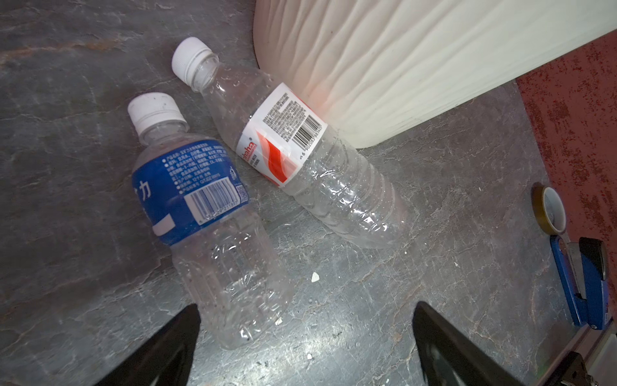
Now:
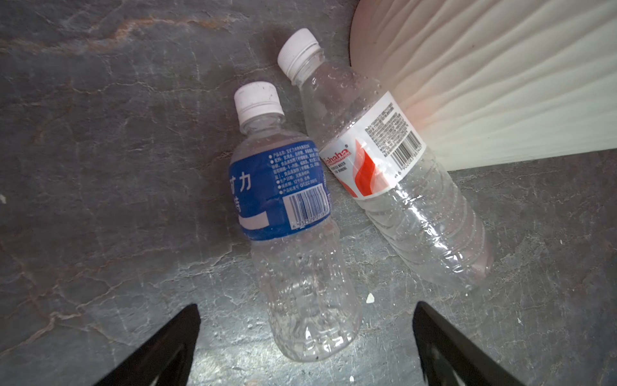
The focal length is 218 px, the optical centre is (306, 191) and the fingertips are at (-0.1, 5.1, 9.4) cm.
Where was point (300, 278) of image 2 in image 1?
[219, 269]
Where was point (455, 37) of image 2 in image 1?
[318, 27]
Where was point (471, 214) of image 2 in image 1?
[379, 178]
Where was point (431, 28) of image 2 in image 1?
[300, 22]
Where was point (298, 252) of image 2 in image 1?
[211, 245]
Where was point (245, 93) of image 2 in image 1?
[136, 106]
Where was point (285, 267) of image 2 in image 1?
[202, 262]
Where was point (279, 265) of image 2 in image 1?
[196, 261]
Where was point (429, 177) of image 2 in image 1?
[333, 153]
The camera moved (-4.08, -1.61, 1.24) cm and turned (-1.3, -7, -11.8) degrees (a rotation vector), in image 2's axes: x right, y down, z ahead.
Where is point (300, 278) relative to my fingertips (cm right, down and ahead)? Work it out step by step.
In image 1: (219, 269)
Lens distortion: small
Corrected for the turn = (219, 269) rotated by (1.3, 7, 11.8) degrees = (236, 245)
Shift in x = 236 − 300 = -64 px
Pixels from centre = 236 − 306 = -70 px
Depth = (focal length × move right − pixels from centre × move ahead) ÷ shift = (218 × (-4.08) − (-70) × 1.24) ÷ (-64) = (-889.44 − (-86.8)) ÷ (-64) = -802.64 ÷ (-64) = 12.5 cm
Right of the camera ≈ -0.3 cm
Down from the camera ≈ 4.7 cm
From the fingertips = (right, down, depth) − fingertips = (-0.3, 4.7, 12.5) − (-0.1, 5.1, 9.4) = (-0.2, -0.4, 3.1) cm
Between the fingers? no
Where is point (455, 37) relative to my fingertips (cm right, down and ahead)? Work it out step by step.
In image 1: (318, 27)
Lens distortion: small
Corrected for the turn = (318, 27) rotated by (1.3, 7, 11.8) degrees = (381, 24)
Shift in x = 381 − 455 = -74 px
Pixels from centre = 381 − 306 = 75 px
Depth = (focal length × move right − pixels from centre × move ahead) ÷ shift = (218 × (-4.08) − 75 × 1.24) ÷ (-74) = (-889.44 − 93) ÷ (-74) = -982.44 ÷ (-74) = 13.3 cm
Right of the camera ≈ 9.2 cm
Down from the camera ≈ -8.8 cm
From the fingertips = (right, down, depth) − fingertips = (9.2, -8.8, 13.3) − (-0.1, 5.1, 9.4) = (9.3, -13.9, 3.9) cm
Between the fingers? no
